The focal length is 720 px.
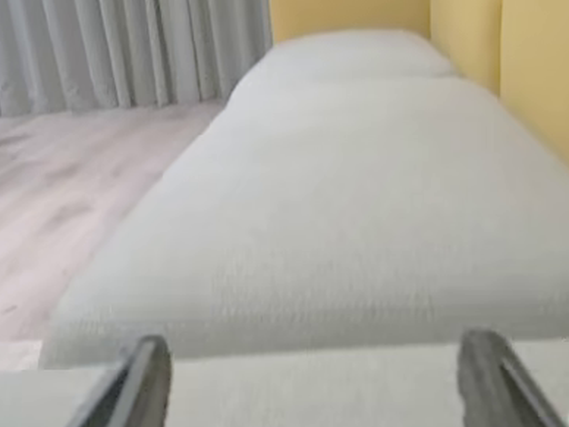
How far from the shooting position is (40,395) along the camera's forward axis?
1.328 feet

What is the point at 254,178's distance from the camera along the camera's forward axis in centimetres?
83.4

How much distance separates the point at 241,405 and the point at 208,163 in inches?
24.38

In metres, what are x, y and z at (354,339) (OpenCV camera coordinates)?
(0.056, 0.102, 0.573)

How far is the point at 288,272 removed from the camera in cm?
61.4

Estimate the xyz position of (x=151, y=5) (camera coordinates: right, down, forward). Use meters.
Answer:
(-0.641, -0.997, 3.664)

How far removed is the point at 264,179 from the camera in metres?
0.815

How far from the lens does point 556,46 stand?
42.61 inches

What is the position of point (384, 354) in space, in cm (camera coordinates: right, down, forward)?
(6.0, 8.4, 42.4)

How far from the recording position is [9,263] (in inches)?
68.10

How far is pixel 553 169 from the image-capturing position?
0.833m

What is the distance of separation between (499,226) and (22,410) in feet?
1.425

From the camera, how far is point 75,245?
1.812 m

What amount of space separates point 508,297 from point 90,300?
0.352 m

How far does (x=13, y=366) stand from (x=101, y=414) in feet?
4.095

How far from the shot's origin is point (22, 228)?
2000mm

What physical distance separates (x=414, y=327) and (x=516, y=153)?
40.2cm

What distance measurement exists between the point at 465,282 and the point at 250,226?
0.216 meters
